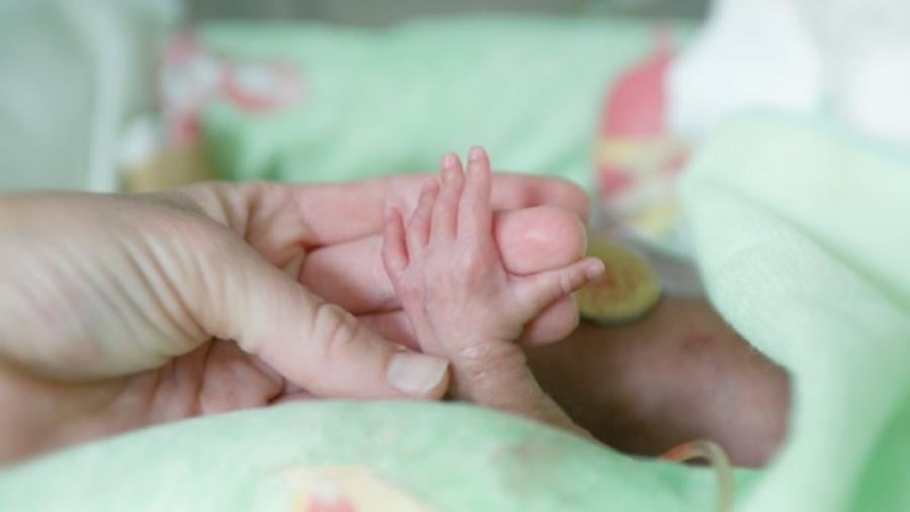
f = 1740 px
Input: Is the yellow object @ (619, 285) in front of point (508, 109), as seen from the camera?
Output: yes
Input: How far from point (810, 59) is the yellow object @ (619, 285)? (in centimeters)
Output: ~20.8 cm
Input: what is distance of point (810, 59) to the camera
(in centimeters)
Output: ~70.8 cm
